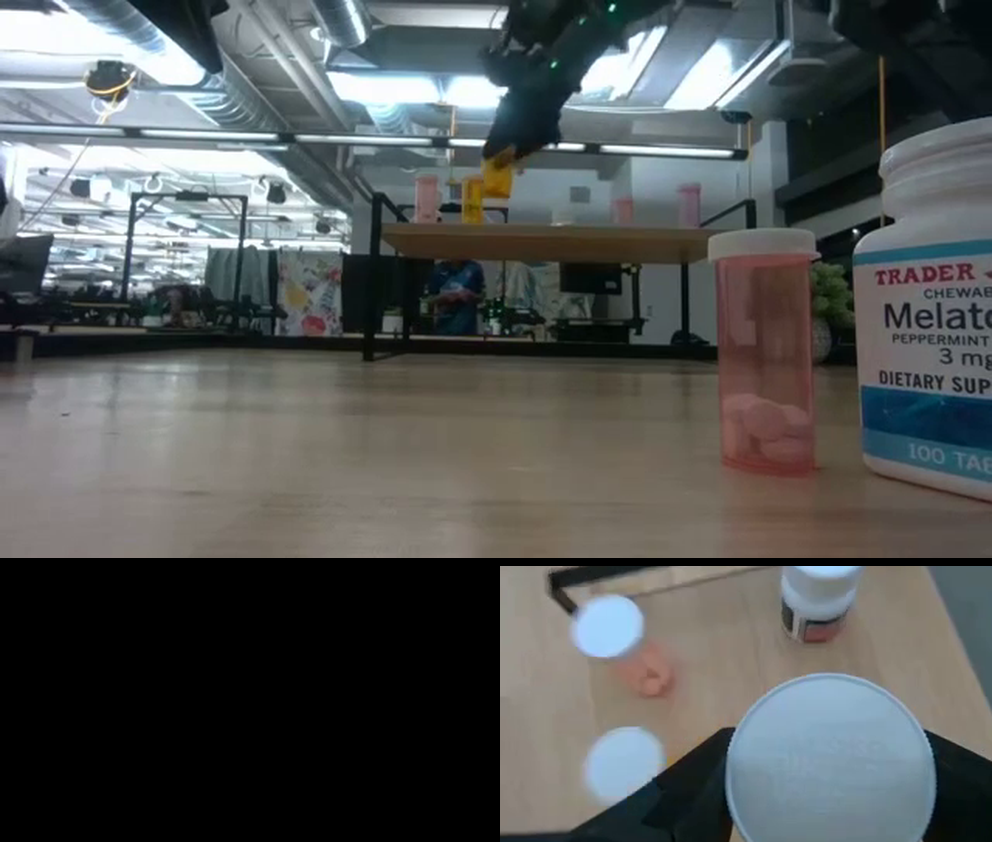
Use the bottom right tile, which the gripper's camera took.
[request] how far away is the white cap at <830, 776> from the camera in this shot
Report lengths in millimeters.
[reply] 88 mm, roughly.
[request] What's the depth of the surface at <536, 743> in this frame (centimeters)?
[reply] 36.6 cm, roughly.
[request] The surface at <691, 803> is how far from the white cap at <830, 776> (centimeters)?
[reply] They're about 3.3 cm apart.
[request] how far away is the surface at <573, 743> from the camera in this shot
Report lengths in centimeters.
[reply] 36.4 cm or so.
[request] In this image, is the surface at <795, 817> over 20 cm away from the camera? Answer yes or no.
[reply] no
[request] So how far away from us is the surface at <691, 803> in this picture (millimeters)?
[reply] The surface at <691, 803> sits about 70 mm away.
